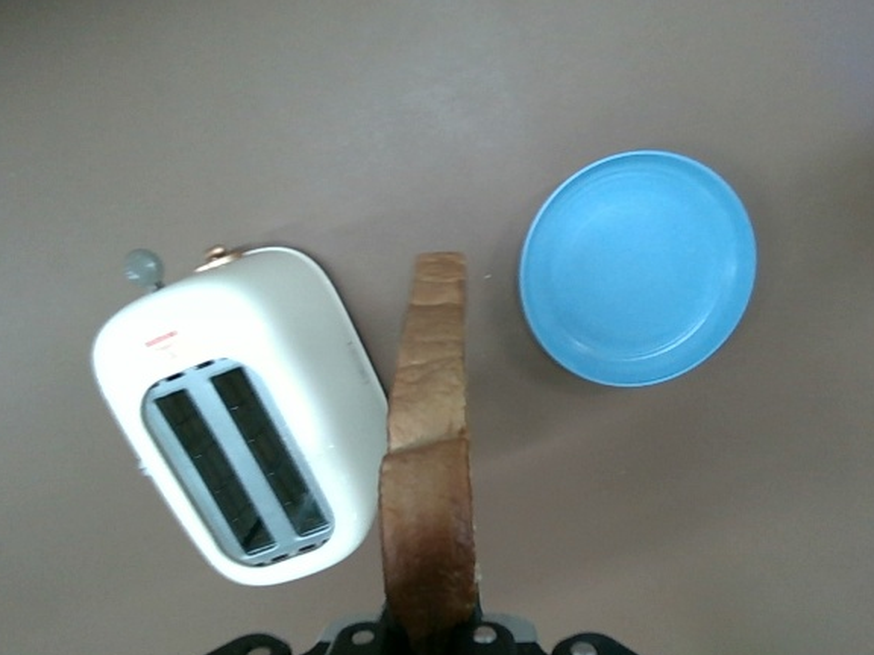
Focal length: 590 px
1. If you set the blue plate at (639,261) next to the bread slice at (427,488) on a table, which would be smaller?
[a] the blue plate
[b] the bread slice
b
2. Relative to the photo, should the bread slice be pushed down or up so it arrives at the blue plate at (639,261)?
[a] down
[b] up
b
3. To bring the blue plate at (639,261) to the bread slice, should the robot move it toward the left or the right side of the image?
[a] left
[b] right
a
4. Imagine the robot picked up the blue plate at (639,261) and placed it at the bread slice. Would it have moved the object closer to the camera or farther from the camera?
[a] farther
[b] closer
b
